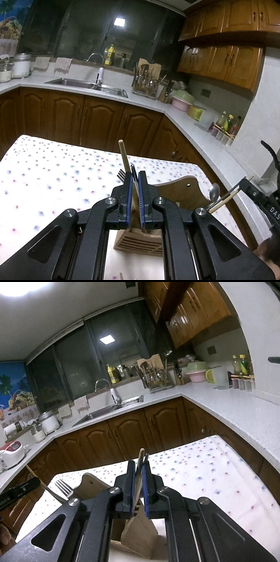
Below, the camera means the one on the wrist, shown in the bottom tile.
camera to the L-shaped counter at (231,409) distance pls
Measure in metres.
about 0.490 metres
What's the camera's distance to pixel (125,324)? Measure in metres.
about 1.514 metres
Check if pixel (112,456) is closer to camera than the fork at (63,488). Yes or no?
no
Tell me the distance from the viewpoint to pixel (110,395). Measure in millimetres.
about 1665 millimetres
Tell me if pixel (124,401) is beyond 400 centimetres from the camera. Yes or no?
no
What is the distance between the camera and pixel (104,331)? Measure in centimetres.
about 155.1 centimetres
